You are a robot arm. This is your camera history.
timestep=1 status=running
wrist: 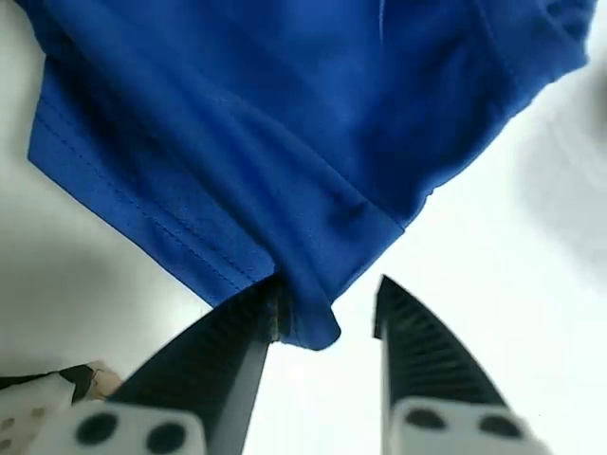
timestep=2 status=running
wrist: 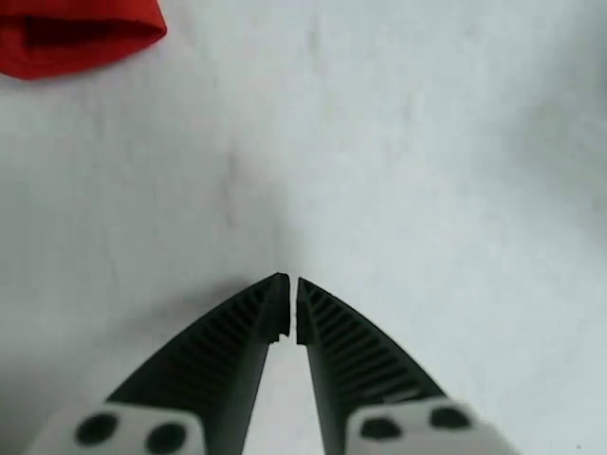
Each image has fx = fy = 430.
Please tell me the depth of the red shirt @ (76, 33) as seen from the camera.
12.2 centimeters.

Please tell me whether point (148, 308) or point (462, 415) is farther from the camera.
Point (148, 308).

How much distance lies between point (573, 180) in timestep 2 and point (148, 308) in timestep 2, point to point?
14.3 centimeters.

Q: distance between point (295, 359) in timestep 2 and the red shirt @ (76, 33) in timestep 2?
11.5 centimeters.

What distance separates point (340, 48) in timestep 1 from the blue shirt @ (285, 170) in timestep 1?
4.7 centimeters.

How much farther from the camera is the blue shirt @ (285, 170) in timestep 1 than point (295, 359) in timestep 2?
2.2 centimeters.

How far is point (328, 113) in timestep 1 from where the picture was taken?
15.6 centimeters.

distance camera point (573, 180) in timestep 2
14.4 centimeters.

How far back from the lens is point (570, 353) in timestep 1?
20.4 centimeters.

